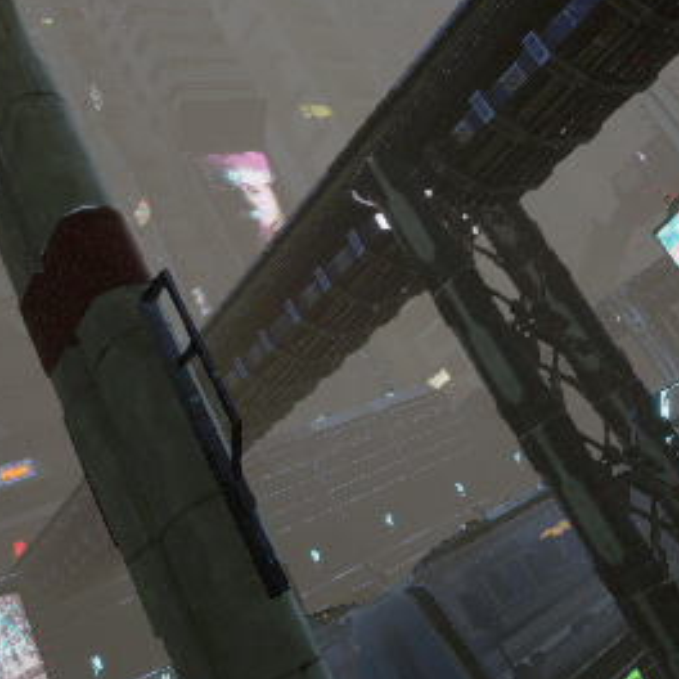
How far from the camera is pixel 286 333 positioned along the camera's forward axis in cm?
1898

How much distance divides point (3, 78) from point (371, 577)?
37.8 metres

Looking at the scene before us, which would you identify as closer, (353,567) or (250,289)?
(250,289)

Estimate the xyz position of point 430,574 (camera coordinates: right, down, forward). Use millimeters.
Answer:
(4830, 12620, 45707)

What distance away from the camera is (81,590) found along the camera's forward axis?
34558 mm

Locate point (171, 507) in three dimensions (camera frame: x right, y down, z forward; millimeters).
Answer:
(-1776, 1743, 8618)

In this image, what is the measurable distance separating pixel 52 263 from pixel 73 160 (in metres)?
1.26

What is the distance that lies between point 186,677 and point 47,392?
43.6 m

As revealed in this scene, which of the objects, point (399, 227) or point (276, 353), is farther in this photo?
point (276, 353)

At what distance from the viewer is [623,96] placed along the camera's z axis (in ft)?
47.7

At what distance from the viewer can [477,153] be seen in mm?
14497

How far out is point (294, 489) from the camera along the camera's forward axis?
43.6 m

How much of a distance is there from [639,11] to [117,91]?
223 ft

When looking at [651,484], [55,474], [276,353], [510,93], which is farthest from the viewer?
[55,474]

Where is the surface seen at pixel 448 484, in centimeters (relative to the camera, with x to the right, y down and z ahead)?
(639, 853, 5006)

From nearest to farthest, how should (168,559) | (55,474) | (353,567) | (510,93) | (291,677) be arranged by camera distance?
(291,677) < (168,559) < (510,93) < (353,567) < (55,474)

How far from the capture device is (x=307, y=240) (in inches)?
684

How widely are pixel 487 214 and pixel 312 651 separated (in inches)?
445

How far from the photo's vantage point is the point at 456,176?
14717mm

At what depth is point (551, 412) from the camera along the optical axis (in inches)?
558

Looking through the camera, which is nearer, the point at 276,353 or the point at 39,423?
the point at 276,353

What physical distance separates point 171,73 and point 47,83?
62.0 meters

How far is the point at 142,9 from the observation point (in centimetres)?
7049
